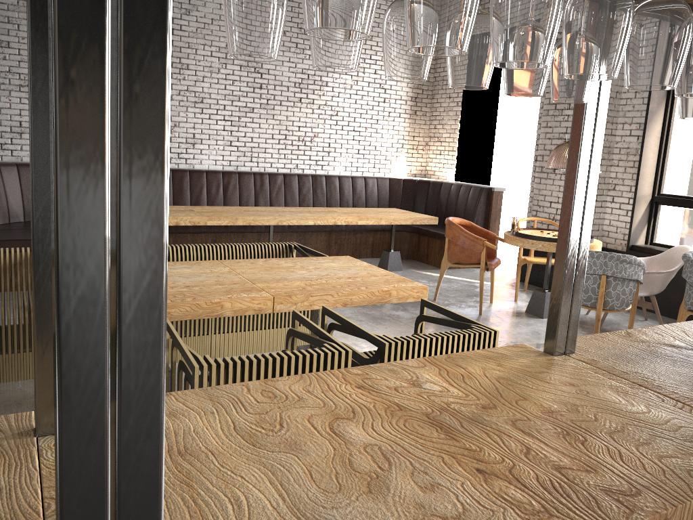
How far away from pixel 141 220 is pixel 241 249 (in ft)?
14.5

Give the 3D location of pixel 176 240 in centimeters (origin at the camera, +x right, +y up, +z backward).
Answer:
(-206, 9, -728)

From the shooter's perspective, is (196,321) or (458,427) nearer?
(458,427)

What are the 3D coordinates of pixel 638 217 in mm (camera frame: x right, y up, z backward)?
(3260, 335, -6698)

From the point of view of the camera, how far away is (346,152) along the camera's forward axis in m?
9.30

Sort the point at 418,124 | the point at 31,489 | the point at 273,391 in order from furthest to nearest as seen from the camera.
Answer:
the point at 418,124 > the point at 273,391 > the point at 31,489

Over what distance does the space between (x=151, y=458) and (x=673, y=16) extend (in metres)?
0.96

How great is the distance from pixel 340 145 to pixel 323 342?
6.88 metres

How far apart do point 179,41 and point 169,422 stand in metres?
7.61

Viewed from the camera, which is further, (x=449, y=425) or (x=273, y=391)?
(x=273, y=391)

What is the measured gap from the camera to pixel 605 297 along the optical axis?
4.58 meters

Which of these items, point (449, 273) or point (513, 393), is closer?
point (513, 393)

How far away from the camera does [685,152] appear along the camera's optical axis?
6.50 metres

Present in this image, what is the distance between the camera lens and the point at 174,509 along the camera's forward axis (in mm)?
830

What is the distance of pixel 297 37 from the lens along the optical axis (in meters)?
8.59

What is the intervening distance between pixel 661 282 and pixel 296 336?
4.10 meters

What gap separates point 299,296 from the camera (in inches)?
126

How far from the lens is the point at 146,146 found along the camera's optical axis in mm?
452

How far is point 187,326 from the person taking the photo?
4163 millimetres

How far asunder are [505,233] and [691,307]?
6.10ft

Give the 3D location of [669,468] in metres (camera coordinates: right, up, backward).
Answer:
(0.56, -0.38, -1.04)

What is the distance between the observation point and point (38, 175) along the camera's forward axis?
933 mm

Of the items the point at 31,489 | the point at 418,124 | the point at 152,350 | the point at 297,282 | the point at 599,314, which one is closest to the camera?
the point at 152,350
